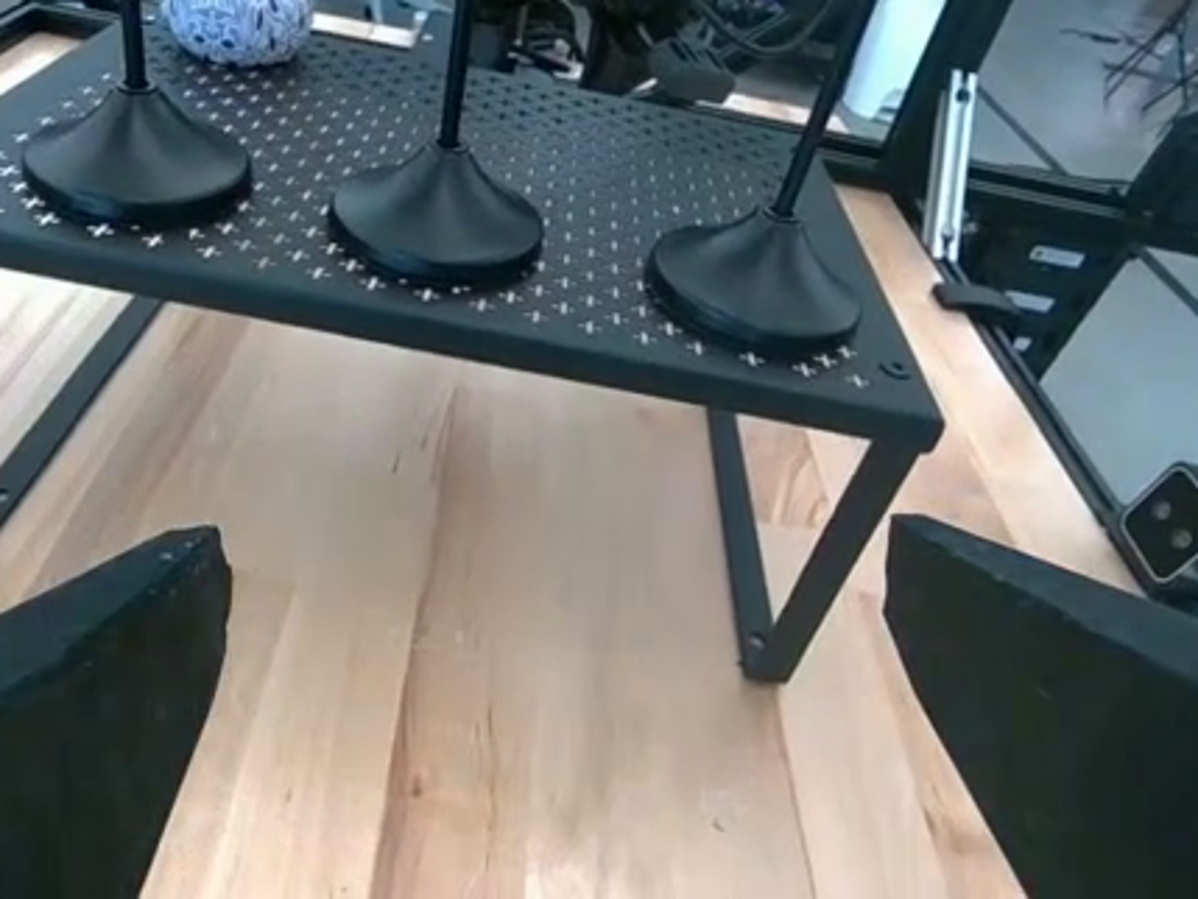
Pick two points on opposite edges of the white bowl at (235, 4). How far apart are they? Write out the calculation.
Real size ≈ 6.1 cm
Opposite edges: (160, 2), (314, 2)
Apparent size = 314 - 160 = 154 px
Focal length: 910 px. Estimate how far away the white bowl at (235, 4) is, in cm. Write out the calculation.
Distance from the camera = focal length × real size / apparent size = 910 × 6.1 / 154 = 36.0 cm
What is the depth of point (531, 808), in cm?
29.1
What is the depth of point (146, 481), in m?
0.372
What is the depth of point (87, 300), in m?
0.458
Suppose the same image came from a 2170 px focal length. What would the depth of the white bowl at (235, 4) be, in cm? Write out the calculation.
Distance from the camera = focal length × real size / apparent size = 2170 × 6.1 / 154 = 86.0 cm
